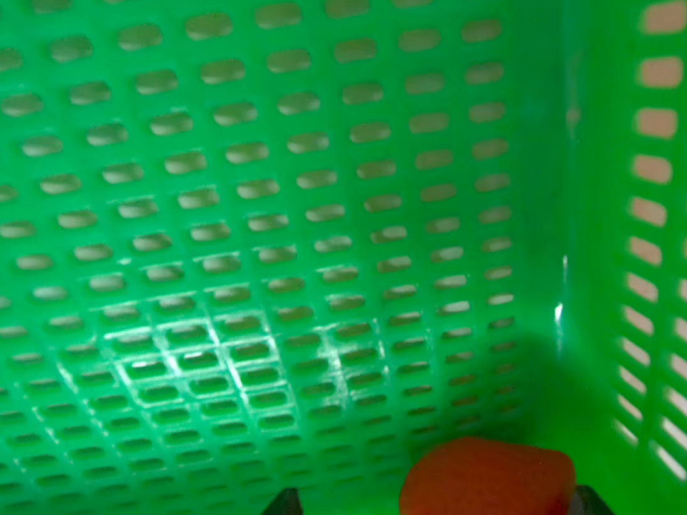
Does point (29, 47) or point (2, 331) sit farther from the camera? Point (2, 331) lies farther out.
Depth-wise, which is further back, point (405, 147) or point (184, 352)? I'd go with point (184, 352).
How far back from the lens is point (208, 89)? Point (208, 89) sits about 0.112 metres away.
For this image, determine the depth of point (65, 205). Close to 0.126 metres.
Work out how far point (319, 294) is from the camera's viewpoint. Close to 0.135 metres.
